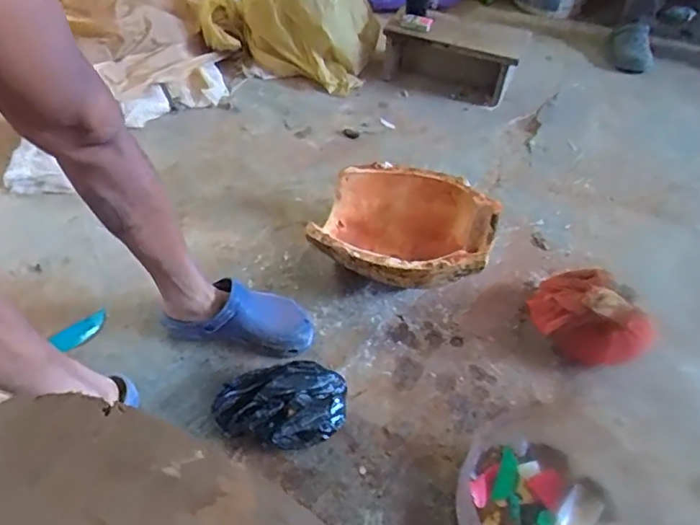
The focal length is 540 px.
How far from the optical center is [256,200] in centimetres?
124.0

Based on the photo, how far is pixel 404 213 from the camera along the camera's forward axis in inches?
43.44

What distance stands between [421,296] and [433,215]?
0.172 meters

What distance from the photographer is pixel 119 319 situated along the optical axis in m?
0.978

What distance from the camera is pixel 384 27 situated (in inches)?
61.70

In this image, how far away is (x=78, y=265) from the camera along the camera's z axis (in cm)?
103.6

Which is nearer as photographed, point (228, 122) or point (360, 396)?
point (360, 396)

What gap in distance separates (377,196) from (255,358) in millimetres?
421

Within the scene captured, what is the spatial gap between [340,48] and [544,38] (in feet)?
2.646

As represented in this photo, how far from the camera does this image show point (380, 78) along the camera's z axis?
1590mm

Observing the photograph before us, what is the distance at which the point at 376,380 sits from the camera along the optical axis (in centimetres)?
90.6

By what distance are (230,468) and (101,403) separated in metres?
0.130

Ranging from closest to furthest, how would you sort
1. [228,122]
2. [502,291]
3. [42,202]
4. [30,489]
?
1. [30,489]
2. [502,291]
3. [42,202]
4. [228,122]

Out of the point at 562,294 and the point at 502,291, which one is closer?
the point at 562,294

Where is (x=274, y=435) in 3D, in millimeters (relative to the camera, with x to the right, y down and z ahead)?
(-113, 260, 804)

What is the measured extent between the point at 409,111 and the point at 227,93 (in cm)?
50.3

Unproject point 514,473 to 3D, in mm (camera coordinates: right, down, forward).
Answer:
(239, 306, 779)

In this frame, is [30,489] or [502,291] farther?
[502,291]

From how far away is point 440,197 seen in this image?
1103mm

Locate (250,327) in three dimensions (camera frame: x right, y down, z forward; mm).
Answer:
(-176, 114, 947)

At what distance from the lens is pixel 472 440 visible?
820 millimetres

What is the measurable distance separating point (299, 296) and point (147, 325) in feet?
0.926

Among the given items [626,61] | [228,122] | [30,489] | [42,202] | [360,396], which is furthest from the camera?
[626,61]
